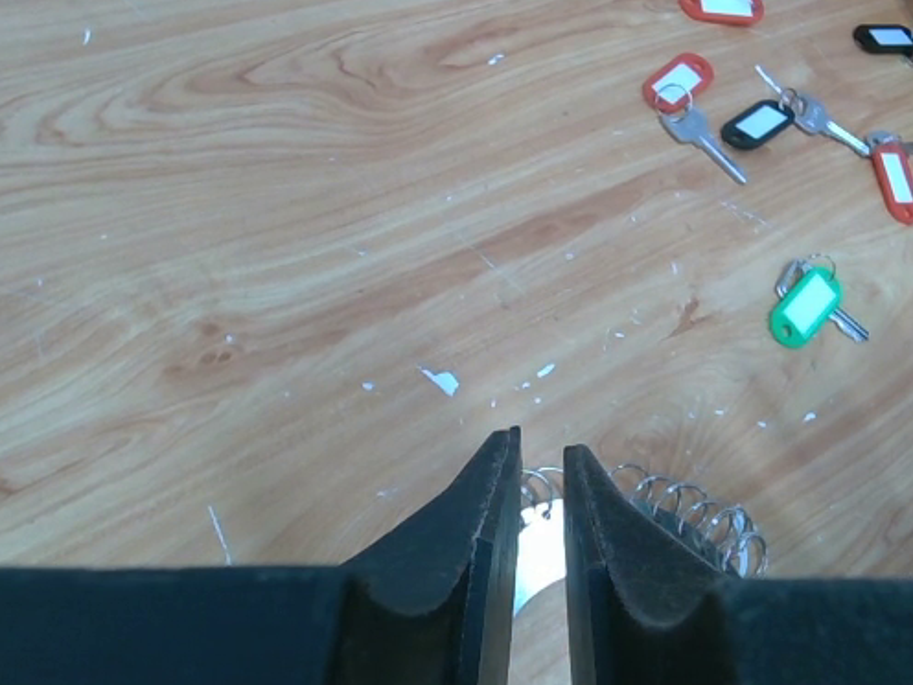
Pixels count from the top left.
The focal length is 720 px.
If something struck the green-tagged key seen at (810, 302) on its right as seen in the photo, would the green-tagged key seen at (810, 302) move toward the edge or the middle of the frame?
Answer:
the middle
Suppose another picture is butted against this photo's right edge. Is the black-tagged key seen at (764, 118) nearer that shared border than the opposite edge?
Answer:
yes
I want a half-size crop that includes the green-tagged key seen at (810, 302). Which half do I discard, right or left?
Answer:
left
